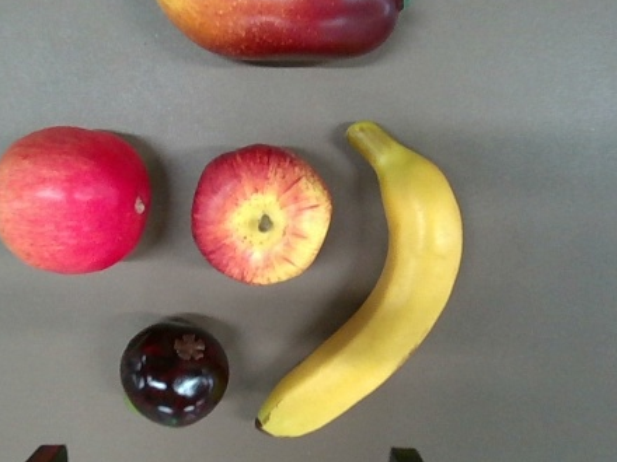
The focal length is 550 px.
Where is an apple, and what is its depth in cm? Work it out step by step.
Position in the image: (262, 206)
Edges: (238, 279), (282, 148)
Span in the image = √((282 - 238)² + (279 - 148)²) = 138 px
Physical span ≈ 6.6 cm
Depth = focal length × physical span / span in the image = 550 × 6.6 / 138 = 26.3 cm
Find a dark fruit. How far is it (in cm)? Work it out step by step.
Position in the image: (175, 370)
Edges: (136, 335), (211, 409)
Span in the image = √((211 - 136)² + (409 - 335)²) = 105 px
Physical span ≈ 5.9 cm
Depth = focal length × physical span / span in the image = 550 × 5.9 / 105 = 30.9 cm
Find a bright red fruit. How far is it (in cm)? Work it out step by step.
Position in the image: (69, 192)
Edges: (68, 126), (68, 273)
Span in the image = 273 - 126 = 147 px
Physical span ≈ 7.3 cm
Depth = focal length × physical span / span in the image = 550 × 7.3 / 147 = 27.3 cm
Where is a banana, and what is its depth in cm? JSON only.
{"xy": [356, 360], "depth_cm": 30.4}
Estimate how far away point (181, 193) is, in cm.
32.0
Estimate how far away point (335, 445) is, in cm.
36.0
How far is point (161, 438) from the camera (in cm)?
36.2
